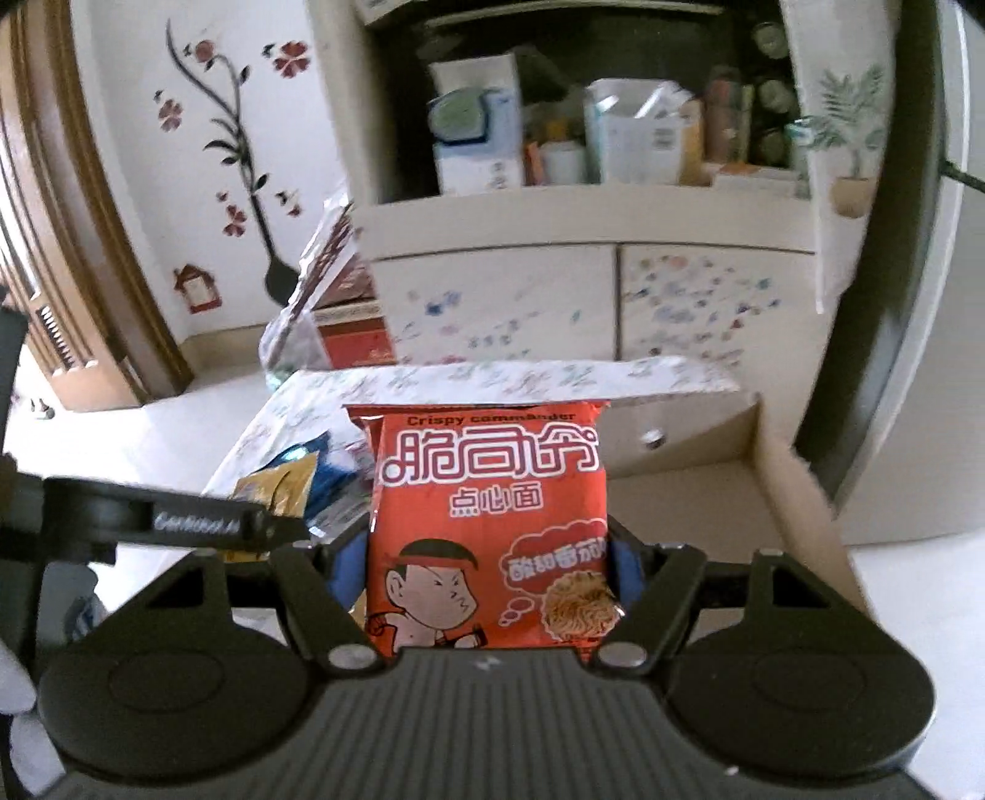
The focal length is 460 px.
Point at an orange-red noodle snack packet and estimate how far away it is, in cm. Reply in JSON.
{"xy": [487, 530], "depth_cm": 11.3}
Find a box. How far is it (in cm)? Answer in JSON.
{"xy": [770, 493], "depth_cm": 31.9}
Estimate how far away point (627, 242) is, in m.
0.42
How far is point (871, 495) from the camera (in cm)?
44.7
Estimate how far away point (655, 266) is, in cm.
42.3
